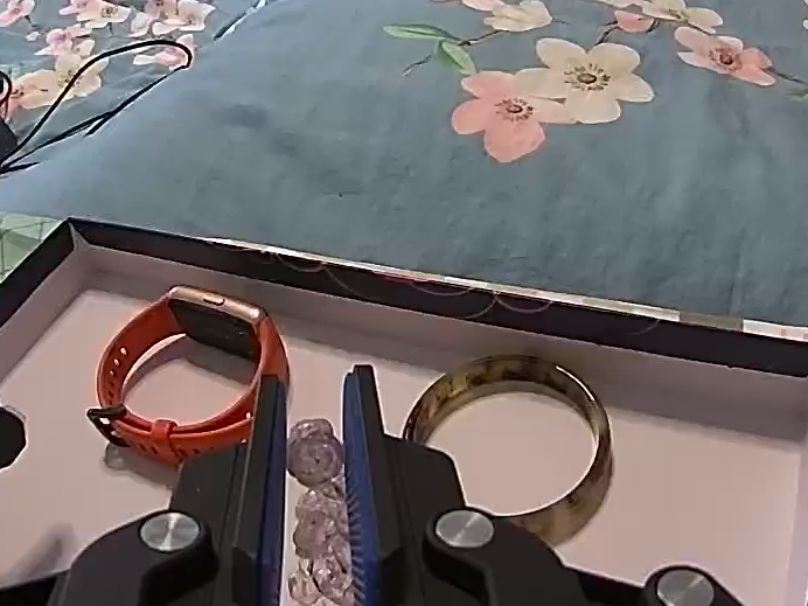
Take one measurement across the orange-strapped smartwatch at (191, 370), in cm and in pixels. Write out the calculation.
True size ≈ 6.1 cm
Endpoints: (135, 449), (242, 301)
Apparent size = √((242 - 135)² + (449 - 301)²) = 183 px
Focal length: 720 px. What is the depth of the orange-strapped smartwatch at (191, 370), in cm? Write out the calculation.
Distance from the camera = focal length · true size / apparent size = 720 · 6.1 / 183 = 24.0 cm
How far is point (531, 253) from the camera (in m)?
0.385
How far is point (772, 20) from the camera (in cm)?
53.8
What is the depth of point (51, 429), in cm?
25.0
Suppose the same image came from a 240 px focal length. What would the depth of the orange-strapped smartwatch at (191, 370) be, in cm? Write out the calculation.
Distance from the camera = focal length · true size / apparent size = 240 · 6.1 / 183 = 8.0 cm
